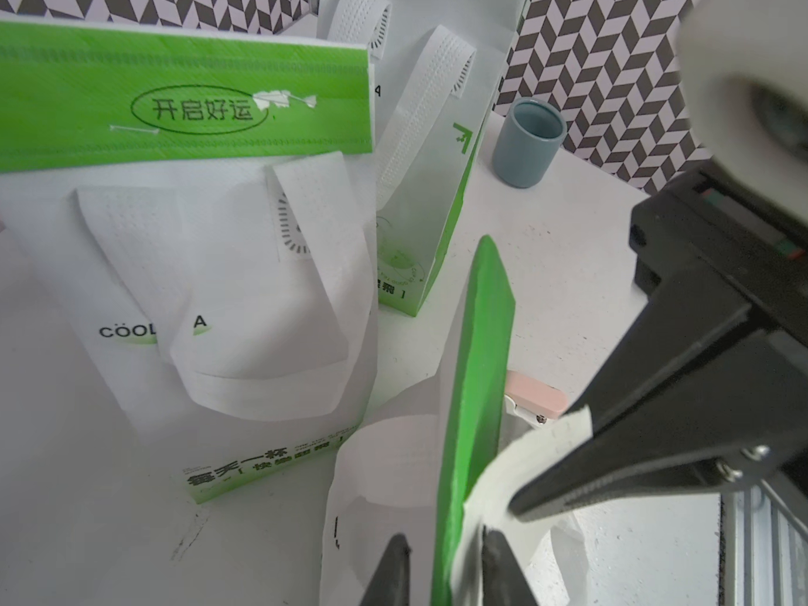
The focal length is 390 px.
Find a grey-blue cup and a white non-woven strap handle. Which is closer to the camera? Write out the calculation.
Grey-blue cup: at (532, 133), depth ≈ 49.6 cm
White non-woven strap handle: at (442, 67), depth ≈ 23.2 cm
Compare the depths: 23.2 < 49.6
Answer: white non-woven strap handle
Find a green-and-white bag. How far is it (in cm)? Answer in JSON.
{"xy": [169, 155], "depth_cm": 12.0}
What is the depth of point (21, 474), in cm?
27.3
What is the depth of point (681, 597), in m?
0.33
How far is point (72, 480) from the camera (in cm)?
27.7
